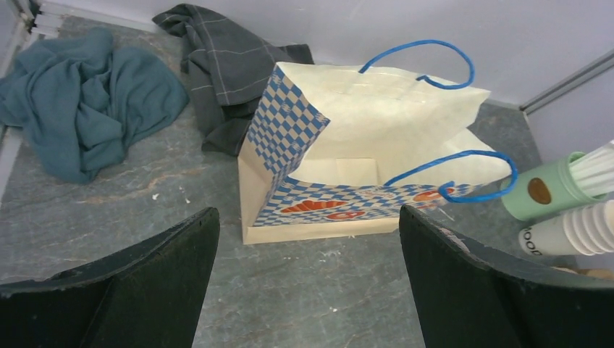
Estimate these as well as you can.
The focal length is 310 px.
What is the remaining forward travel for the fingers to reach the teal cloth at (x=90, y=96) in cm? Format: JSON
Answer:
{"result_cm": 27.8}
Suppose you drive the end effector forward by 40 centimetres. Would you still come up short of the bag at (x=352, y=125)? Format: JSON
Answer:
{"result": false}
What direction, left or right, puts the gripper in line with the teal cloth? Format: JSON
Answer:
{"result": "left"}
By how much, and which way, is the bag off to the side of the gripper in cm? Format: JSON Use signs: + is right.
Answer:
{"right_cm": 6.2}
